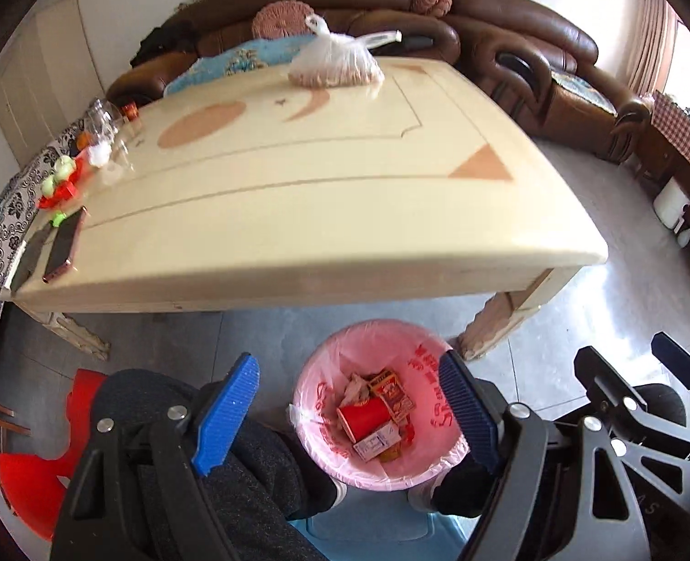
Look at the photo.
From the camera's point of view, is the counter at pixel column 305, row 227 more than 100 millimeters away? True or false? True
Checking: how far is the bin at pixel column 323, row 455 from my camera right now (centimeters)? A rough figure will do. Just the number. 33
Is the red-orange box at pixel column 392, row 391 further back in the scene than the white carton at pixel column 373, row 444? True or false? True
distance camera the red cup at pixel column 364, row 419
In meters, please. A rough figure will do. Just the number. 0.48
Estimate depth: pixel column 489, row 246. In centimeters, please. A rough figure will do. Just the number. 25
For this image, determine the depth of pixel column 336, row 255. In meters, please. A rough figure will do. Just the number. 0.26
